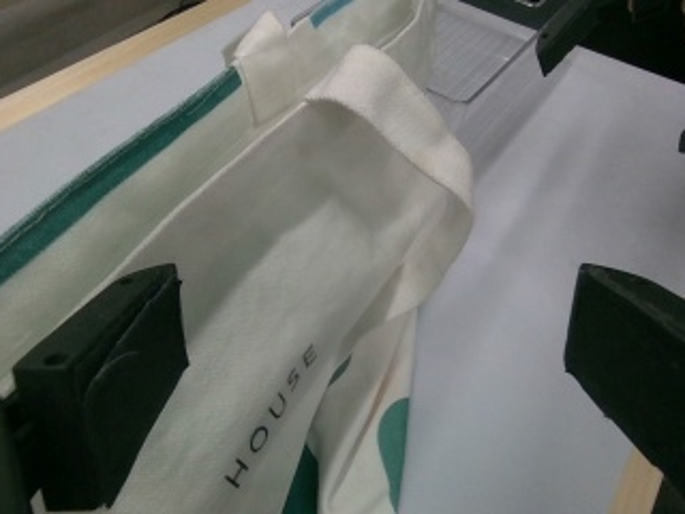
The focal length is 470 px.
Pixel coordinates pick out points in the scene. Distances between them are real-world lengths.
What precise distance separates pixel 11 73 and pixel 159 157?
5.258 feet

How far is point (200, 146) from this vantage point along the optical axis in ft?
0.522

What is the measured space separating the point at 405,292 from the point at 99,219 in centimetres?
13.8

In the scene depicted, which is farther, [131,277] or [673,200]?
[673,200]

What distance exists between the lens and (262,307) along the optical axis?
0.152m

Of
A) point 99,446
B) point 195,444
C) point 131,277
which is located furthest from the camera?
point 195,444

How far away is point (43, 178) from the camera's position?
34.2cm

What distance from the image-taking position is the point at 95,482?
64 mm

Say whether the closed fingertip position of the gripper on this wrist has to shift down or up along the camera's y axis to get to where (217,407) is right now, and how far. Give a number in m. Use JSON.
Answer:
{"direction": "down", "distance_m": 0.037}

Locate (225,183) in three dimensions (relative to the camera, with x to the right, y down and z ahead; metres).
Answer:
(-0.033, -0.021, 0.132)

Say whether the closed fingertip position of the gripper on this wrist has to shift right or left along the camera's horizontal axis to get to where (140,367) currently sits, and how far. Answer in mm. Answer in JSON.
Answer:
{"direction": "left", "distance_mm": 39}

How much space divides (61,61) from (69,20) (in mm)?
153

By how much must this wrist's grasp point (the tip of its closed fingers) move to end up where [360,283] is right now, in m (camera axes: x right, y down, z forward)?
(0.001, 0.003, 0.076)

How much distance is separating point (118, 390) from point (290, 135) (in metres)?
0.099

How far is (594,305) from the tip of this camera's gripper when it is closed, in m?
0.049

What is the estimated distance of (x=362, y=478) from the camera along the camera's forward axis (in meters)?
0.223

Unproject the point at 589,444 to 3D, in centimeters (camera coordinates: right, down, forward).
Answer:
(13.8, 10.4, 26.1)

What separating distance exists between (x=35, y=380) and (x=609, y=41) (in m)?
0.616

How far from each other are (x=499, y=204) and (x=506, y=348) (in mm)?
121

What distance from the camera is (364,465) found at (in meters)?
0.226

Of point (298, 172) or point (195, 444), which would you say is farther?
point (298, 172)

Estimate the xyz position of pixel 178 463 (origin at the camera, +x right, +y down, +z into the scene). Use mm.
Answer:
(-41, 52, 114)

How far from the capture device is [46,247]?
0.124 m

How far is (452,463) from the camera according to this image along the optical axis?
249 millimetres

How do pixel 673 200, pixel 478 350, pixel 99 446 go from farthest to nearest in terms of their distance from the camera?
1. pixel 673 200
2. pixel 478 350
3. pixel 99 446

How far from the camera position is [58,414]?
0.199 feet
